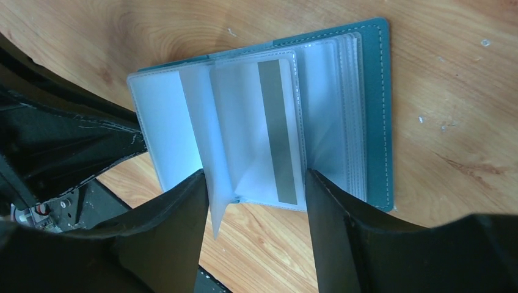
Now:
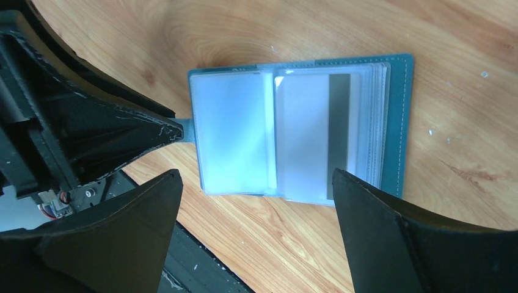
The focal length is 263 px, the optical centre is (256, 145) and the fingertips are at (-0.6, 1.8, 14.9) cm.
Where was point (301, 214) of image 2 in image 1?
[281, 219]
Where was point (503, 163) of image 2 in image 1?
[511, 153]
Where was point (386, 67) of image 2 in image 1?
[356, 38]
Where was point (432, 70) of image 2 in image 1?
[419, 42]
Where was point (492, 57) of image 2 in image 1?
[494, 19]
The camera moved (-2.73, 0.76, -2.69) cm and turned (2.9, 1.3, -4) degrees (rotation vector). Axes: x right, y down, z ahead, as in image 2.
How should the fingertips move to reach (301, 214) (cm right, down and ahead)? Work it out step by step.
Same point in image 1: (281, 219)
Lens distortion: small
With the camera's turn undone = (281, 219) rotated by (-2.9, -1.3, 4) degrees = (270, 235)
Shift in x = 270 - 301 = -31 px
Pixels from centre = 270 - 256 = 14 px
Depth = (focal length * move right - pixels from centre * move ahead) / shift = (263 * (-2.73) - 14 * (-2.69)) / (-31) = (-717.99 - (-37.66)) / (-31) = -680.33 / (-31) = 21.9 cm
Right of the camera = (x - centre x) * depth / focal length = (301 - 256) * 21.9 / 263 = 3.7 cm
Down from the camera = (y - centre y) * depth / focal length = (214 - 145) * 21.9 / 263 = 5.7 cm
From the fingertips = (right, down, depth) - fingertips = (3.7, 5.7, 21.9) - (-0.6, 1.8, 14.9) = (4.3, 3.9, 7.0) cm
Between the fingers? no
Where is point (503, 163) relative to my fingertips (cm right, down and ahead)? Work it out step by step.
Same point in image 1: (511, 153)
Lens distortion: small
With the camera's turn undone = (511, 153) rotated by (-2.9, -1.3, 4) degrees = (499, 183)
Shift in y = 183 - 163 = 20 px
Pixels from centre = 183 - 145 = 38 px
Depth = (focal length * move down - pixels from centre * move ahead) / shift = (263 * 0.76 - 38 * (-2.69)) / 20 = (199.88 - (-102.22)) / 20 = 302.1 / 20 = 15.1 cm
Right of the camera: about 14.4 cm
Down from the camera: about 1.1 cm
From the fingertips = (right, down, depth) - fingertips = (14.4, 1.1, 15.1) - (-0.6, 1.8, 14.9) = (15.0, -0.7, 0.2) cm
Between the fingers? no
